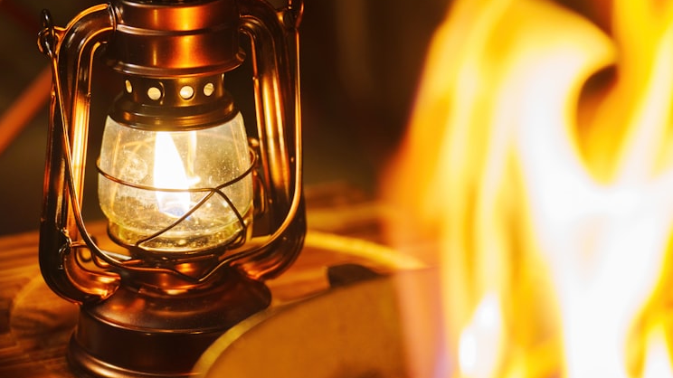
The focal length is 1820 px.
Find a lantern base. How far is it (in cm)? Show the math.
Location: (157, 334)
Edge pixels: (71, 368), (270, 292)
Span in pixels = √((270 - 71)² + (368 - 292)²) = 213 px
Physical span ≈ 10.3 cm
Depth = focal length × physical span / span in pixels = 1820 × 10.3 / 213 = 88.0 cm
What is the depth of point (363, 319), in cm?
83.8
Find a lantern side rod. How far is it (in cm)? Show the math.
Location: (71, 159)
Edge pixels: (71, 297), (81, 13)
Span in pixels = √((81 - 71)² + (297 - 13)²) = 284 px
Physical span ≈ 13.7 cm
Depth = focal length × physical span / span in pixels = 1820 × 13.7 / 284 = 87.8 cm
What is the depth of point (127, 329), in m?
0.880
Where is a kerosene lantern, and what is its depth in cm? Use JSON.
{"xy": [169, 164], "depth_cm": 88.4}
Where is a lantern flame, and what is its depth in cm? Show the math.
Location: (171, 177)
Edge pixels: (162, 131), (178, 217)
Span in pixels = √((178 - 162)² + (217 - 131)²) = 87 px
Physical span ≈ 4.2 cm
Depth = focal length × physical span / span in pixels = 1820 × 4.2 / 87 = 87.9 cm
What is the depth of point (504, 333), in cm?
86.0
